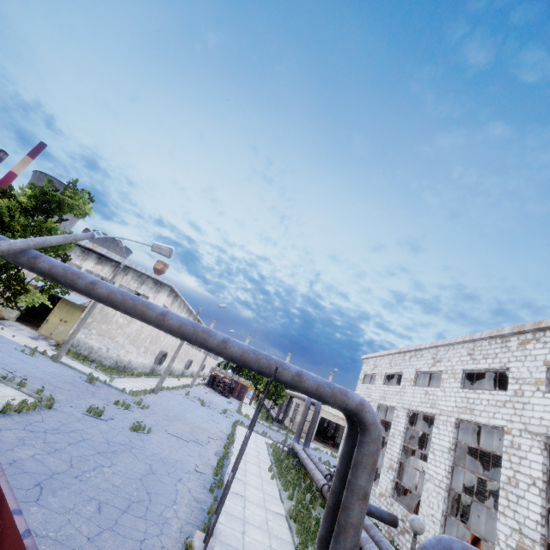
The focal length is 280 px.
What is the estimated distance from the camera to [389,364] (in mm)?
23203

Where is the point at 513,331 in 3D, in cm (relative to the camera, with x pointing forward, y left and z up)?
(1253, -1087, -256)

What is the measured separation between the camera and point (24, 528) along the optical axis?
2252 millimetres

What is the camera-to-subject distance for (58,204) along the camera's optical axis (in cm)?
1384

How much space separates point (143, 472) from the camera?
10.5 metres

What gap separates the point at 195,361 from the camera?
5944 cm

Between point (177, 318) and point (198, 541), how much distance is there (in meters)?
5.62

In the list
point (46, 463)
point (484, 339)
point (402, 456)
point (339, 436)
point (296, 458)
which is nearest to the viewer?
point (46, 463)

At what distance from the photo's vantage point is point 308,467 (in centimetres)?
1836

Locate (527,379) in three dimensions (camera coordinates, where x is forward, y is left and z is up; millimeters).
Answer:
(11305, -10369, -4292)

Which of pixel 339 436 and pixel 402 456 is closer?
pixel 402 456

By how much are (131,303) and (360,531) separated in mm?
8001

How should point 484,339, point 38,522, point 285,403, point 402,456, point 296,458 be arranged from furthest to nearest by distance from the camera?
1. point 285,403
2. point 296,458
3. point 402,456
4. point 484,339
5. point 38,522

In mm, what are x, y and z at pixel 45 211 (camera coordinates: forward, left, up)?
(13148, 10991, 3020)

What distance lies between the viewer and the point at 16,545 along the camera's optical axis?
217cm

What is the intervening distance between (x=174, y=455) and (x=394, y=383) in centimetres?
2286

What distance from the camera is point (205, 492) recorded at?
11.1 m

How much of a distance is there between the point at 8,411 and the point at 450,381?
2062 centimetres

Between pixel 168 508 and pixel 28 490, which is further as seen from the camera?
pixel 168 508

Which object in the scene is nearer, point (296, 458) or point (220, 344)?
point (220, 344)

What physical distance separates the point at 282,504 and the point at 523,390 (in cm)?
1196

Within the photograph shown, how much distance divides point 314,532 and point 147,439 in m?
8.78

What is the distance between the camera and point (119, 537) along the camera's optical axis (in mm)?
6812
